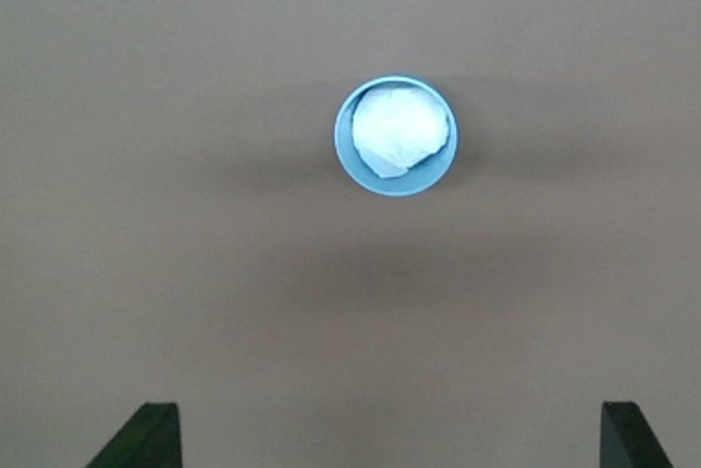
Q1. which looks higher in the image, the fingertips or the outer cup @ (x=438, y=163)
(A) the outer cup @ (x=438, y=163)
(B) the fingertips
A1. (A)

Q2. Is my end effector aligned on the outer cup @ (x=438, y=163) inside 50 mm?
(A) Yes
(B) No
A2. (A)

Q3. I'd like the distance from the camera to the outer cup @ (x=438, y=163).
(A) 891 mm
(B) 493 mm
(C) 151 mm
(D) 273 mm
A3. (B)

